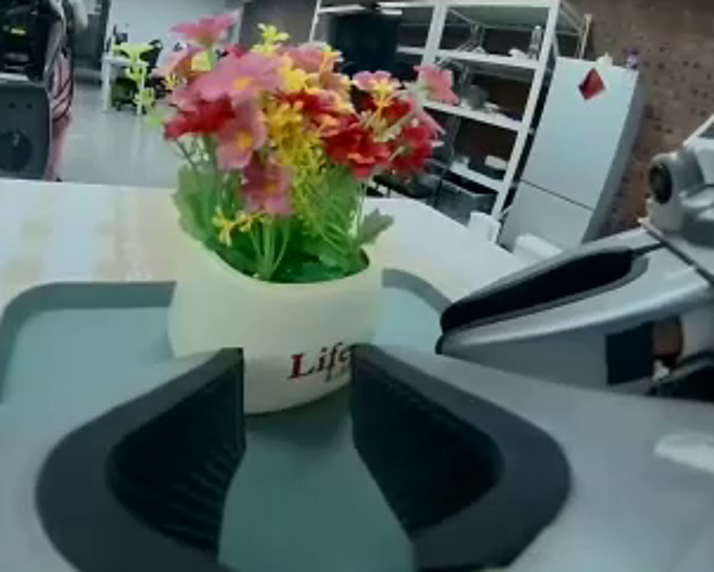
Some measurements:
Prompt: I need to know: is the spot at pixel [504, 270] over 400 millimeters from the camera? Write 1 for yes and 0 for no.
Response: 1

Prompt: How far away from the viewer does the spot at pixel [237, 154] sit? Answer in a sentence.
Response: The distance from the camera to the spot at pixel [237, 154] is 120 millimeters.

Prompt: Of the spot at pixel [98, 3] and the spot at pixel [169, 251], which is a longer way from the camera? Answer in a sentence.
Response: For the spot at pixel [98, 3] versus the spot at pixel [169, 251], the deeper object is the spot at pixel [98, 3].

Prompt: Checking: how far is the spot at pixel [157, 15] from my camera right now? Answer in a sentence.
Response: The distance between the lens and the spot at pixel [157, 15] is 3968 millimeters.

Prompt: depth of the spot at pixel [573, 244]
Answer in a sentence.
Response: The depth at the spot at pixel [573, 244] is 2132 millimeters.

